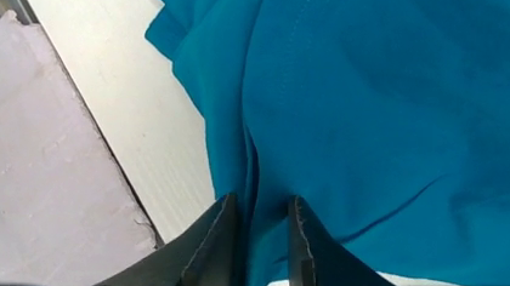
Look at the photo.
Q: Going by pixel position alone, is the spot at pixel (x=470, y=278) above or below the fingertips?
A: below
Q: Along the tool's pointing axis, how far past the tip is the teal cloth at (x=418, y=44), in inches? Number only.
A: 2.3
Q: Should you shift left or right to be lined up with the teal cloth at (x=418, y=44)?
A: right
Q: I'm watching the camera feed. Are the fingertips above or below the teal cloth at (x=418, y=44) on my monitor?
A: below
